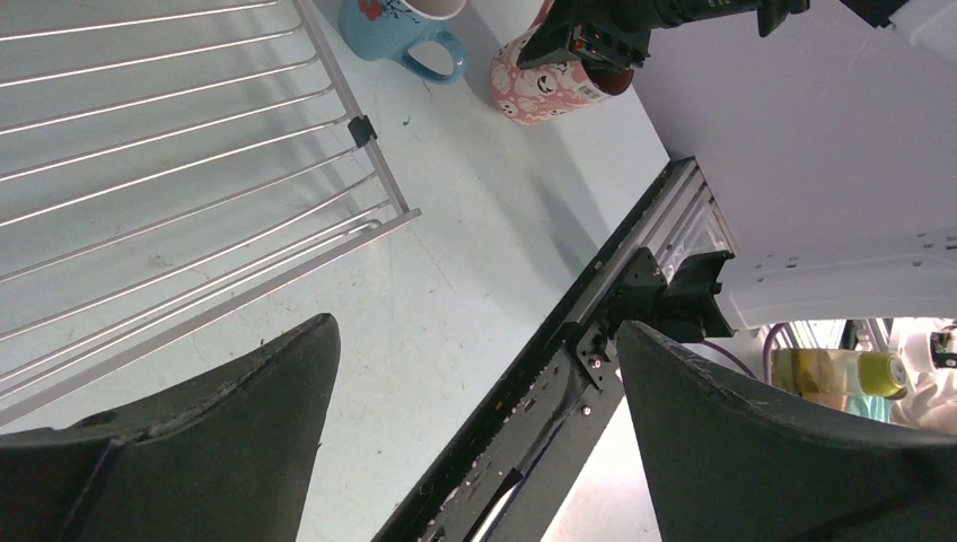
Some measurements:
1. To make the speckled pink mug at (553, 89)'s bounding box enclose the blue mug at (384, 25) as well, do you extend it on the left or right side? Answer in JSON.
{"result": "left"}
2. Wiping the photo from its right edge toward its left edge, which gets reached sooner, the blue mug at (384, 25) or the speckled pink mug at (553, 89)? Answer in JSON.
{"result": "the speckled pink mug"}
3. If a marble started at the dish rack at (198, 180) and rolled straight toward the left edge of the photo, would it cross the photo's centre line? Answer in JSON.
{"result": "no"}
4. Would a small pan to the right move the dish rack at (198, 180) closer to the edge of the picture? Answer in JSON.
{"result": "yes"}
